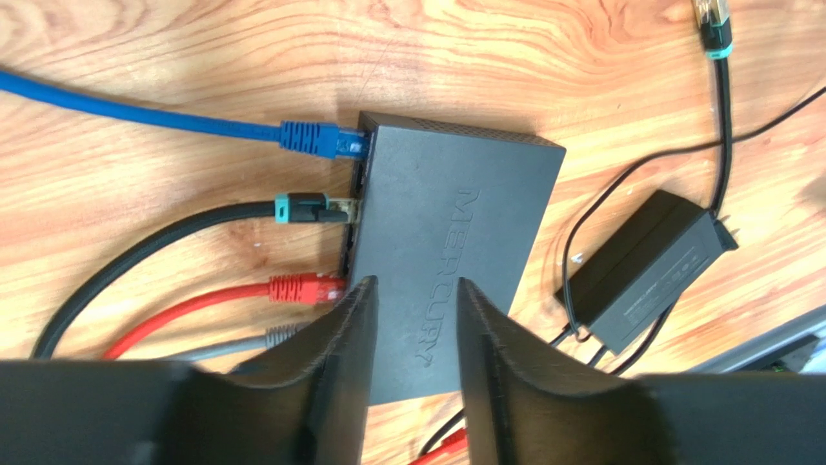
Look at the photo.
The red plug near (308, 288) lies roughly 0.069 meters from the fingertips.
